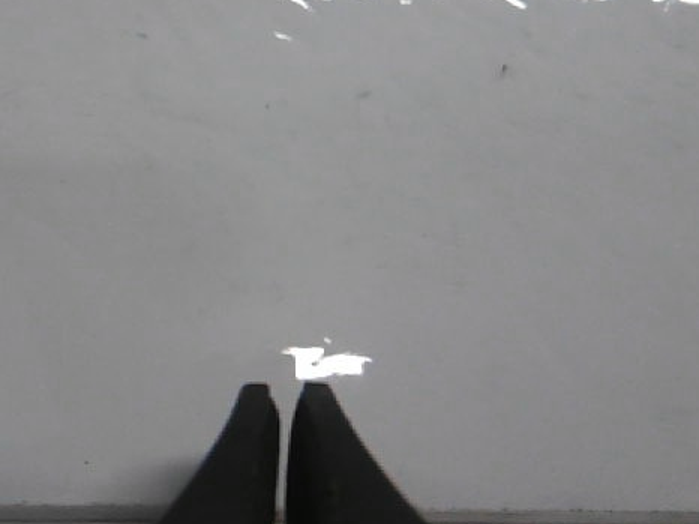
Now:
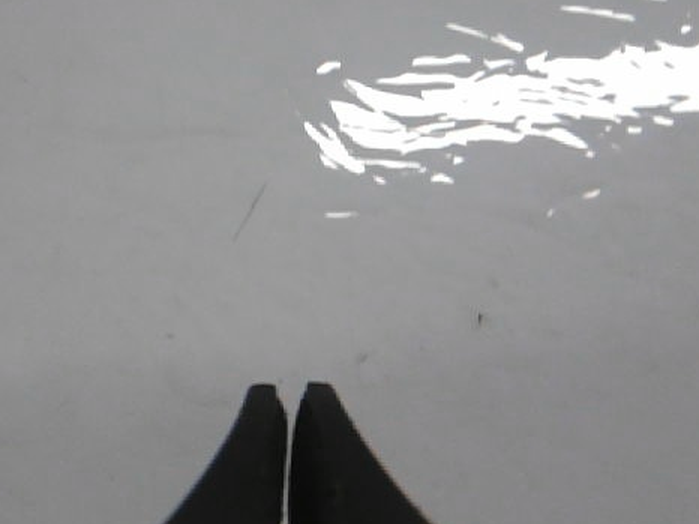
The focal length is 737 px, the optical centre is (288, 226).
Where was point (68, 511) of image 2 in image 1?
[11, 211]
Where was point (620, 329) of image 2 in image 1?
[652, 102]
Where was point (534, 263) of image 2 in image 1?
[576, 16]
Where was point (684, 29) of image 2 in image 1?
out of view
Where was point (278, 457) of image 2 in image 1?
on the gripper
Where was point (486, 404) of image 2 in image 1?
[492, 163]
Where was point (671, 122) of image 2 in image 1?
out of view
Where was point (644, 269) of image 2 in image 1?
[693, 41]
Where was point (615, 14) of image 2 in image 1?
out of view
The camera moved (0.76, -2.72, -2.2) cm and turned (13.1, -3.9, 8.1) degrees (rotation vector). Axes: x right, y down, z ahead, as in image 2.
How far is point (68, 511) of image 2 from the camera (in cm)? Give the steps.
Match in image 1: (11, 211)
Lens distortion: small
With the camera's turn undone = (11, 211) rotated by (-13.1, 3.9, -8.1) degrees = (73, 416)
Disparity in y = 416 - 511 = -95 px
Pixels from centre = 416 - 226 = 190 px
Depth = (focal length × move down - pixels from centre × move ahead) / disparity = (737 × (-2.72) - 190 × (-2.2)) / (-95) = (-2004.64 - (-418)) / (-95) = -1586.64 / (-95) = 16.7 cm
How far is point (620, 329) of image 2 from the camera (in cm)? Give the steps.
Match in image 1: (652, 102)
Lens distortion: small
With the camera's turn undone = (652, 102) rotated by (-13.1, 3.9, -8.1) degrees = (699, 216)
Disparity in y = 216 - 329 = -113 px
Pixels from centre = 216 - 226 = -10 px
Depth = (focal length × move down - pixels from centre × move ahead) / disparity = (737 × (-2.72) - (-10) × (-2.2)) / (-113) = (-2004.64 - 22) / (-113) = -2026.64 / (-113) = 17.9 cm
